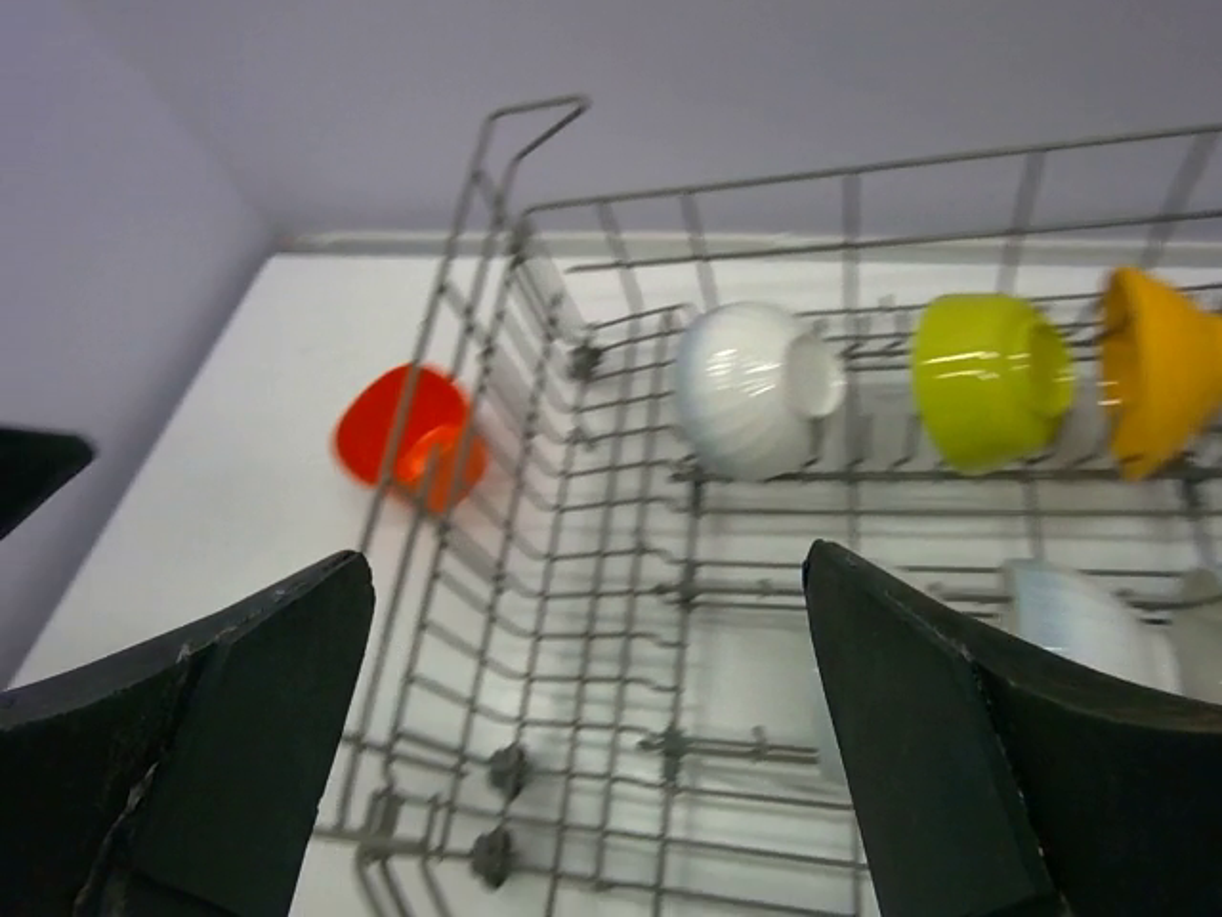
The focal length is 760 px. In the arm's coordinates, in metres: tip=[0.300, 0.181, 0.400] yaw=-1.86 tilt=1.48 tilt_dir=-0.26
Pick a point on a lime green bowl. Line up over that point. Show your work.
Lime green bowl: pixel (991, 379)
Where the gripper would land: (788, 834)
Offset right in the image ~ 0.153 m
Offset up in the image ~ 0.201 m
Image right, in the arm's axes = (cos(yaw), sin(yaw)) = (cos(-1.86), sin(-1.86)) = (-0.285, -0.958)
Image up, in the arm's axes = (-sin(yaw), cos(yaw)) = (0.958, -0.285)
Move = offset right * image right + offset up * image up = 0.153 * (-0.285, -0.958) + 0.201 * (0.958, -0.285) = (0.149, -0.204) m
Goal = tip + move = (0.300, 0.181) + (0.149, -0.204) = (0.449, -0.023) m
Length of the move = sqrt(0.149**2 + (-0.204)**2) = 0.253 m
Already lined up (within 0.02 m)? 0.253 >= 0.02, so no
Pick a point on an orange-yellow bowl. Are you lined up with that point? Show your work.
Orange-yellow bowl: pixel (1156, 373)
Where the gripper would land: (788, 834)
Offset right in the image ~ 0.227 m
Offset up in the image ~ 0.182 m
Image right, in the arm's axes = (cos(yaw), sin(yaw)) = (cos(-1.86), sin(-1.86)) = (-0.285, -0.958)
Image up, in the arm's axes = (-sin(yaw), cos(yaw)) = (0.958, -0.285)
Move = offset right * image right + offset up * image up = 0.227 * (-0.285, -0.958) + 0.182 * (0.958, -0.285) = (0.110, -0.269) m
Goal = tip + move = (0.300, 0.181) + (0.110, -0.269) = (0.410, -0.088) m
Length of the move = sqrt(0.110**2 + (-0.269)**2) = 0.291 m
Lined up (within 0.02 m)? 0.291 >= 0.02, so no
